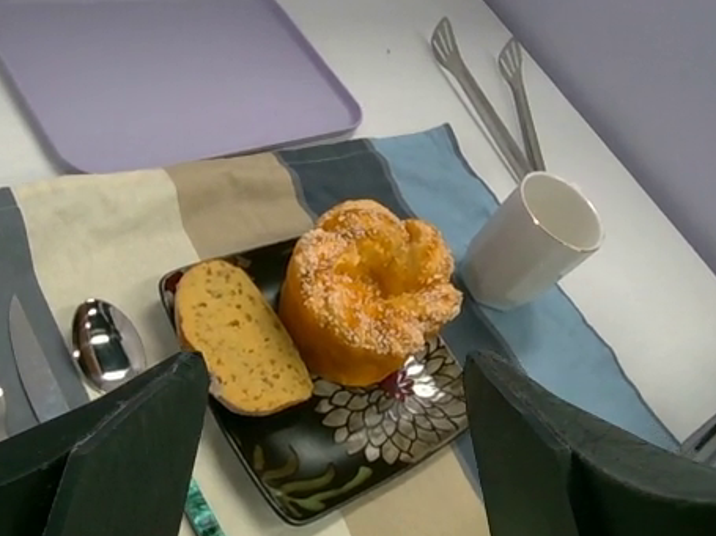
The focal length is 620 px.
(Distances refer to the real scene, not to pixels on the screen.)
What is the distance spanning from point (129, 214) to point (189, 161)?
0.086 metres

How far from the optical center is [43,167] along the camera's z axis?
0.452m

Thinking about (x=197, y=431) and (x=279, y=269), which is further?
(x=279, y=269)

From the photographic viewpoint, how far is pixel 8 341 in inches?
14.42

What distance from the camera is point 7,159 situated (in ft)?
1.451

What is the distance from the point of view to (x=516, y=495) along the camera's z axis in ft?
0.335

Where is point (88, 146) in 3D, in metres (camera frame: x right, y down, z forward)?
(-0.208, -0.093, 0.478)

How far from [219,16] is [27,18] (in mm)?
187

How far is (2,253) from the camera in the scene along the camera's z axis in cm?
38.8

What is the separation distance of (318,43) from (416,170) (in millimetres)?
197

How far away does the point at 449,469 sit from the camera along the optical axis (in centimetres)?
43.9

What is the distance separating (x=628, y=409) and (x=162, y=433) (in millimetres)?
535

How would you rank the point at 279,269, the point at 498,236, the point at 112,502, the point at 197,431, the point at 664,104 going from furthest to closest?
the point at 664,104 → the point at 498,236 → the point at 279,269 → the point at 197,431 → the point at 112,502

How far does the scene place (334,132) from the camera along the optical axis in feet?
2.000

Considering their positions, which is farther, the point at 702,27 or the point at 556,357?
the point at 702,27

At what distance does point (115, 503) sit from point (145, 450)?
14 mm

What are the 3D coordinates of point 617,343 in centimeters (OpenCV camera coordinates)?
(25.8, 7.5, 60.7)

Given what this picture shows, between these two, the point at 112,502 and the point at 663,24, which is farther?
the point at 663,24

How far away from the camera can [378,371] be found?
414mm

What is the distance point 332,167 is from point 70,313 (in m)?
0.272

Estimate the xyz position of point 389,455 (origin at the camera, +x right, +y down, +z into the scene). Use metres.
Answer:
(0.021, 0.128, 0.415)

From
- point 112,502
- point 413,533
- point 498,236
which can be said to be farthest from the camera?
point 498,236

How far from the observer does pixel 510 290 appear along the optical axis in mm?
532
